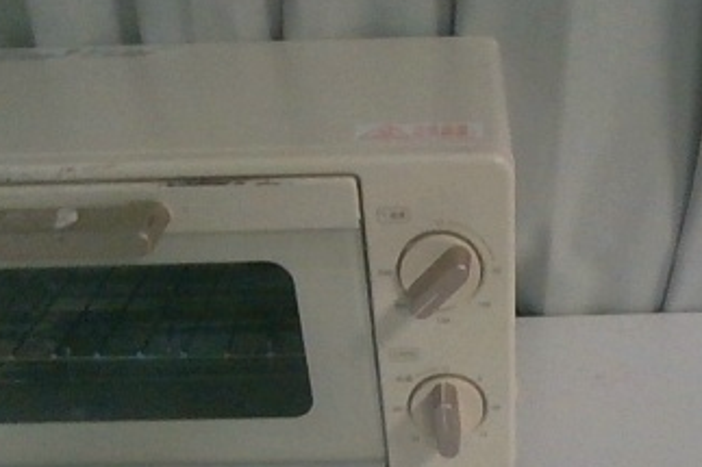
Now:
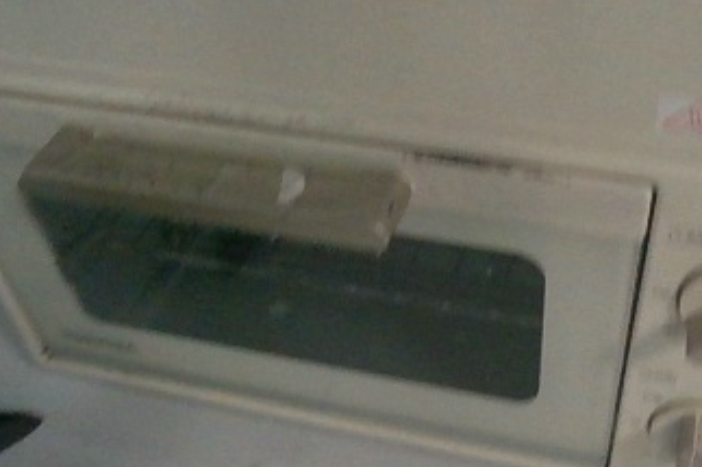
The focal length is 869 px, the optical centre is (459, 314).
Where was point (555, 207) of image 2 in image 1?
[285, 208]
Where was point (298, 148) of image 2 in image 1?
[70, 193]
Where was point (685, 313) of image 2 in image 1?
[407, 286]
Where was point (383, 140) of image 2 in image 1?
[140, 174]
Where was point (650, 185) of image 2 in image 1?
[353, 176]
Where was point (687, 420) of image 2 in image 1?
[436, 390]
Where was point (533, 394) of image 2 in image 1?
[309, 403]
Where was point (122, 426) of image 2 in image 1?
out of view
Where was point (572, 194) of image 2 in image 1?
[296, 193]
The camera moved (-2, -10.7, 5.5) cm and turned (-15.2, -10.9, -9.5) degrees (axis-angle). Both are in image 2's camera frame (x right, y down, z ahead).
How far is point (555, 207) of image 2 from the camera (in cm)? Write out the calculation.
In image 1: (285, 208)
Lens distortion: small
Without the rotation = (285, 208) rotated by (15.2, 10.9, 9.5) degrees = (487, -51)
Shift in y = -51 - 207 = -258 px
Pixels from centre = -51 - 314 = -365 px
Depth = (focal length × move down - pixels from centre × move ahead) / shift = (869 × (-10.7) - (-365) × 5.5) / (-258) = (-9298.3 - (-2007.5)) / (-258) = -7290.8 / (-258) = 28.3 cm
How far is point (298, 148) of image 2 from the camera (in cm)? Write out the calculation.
In image 1: (70, 193)
Lens distortion: small
Without the rotation = (70, 193) rotated by (15.2, 10.9, 9.5) degrees = (276, -93)
Shift in y = -93 - 148 = -241 px
Pixels from centre = -93 - 314 = -407 px
Depth = (focal length × move down - pixels from centre × move ahead) / shift = (869 × (-10.7) - (-407) × 5.5) / (-241) = (-9298.3 - (-2238.5)) / (-241) = -7059.8 / (-241) = 29.3 cm
